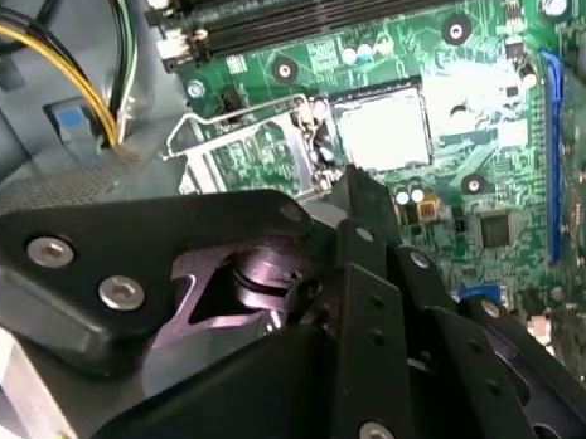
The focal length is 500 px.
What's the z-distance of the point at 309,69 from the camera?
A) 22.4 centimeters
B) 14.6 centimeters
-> A
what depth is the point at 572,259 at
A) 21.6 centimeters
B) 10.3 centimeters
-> A
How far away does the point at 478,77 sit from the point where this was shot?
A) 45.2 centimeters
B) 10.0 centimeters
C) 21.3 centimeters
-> C
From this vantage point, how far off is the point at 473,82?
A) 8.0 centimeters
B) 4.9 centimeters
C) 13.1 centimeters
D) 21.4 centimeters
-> D
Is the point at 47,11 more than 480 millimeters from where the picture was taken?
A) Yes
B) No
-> B
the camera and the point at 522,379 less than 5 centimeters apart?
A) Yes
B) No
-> B
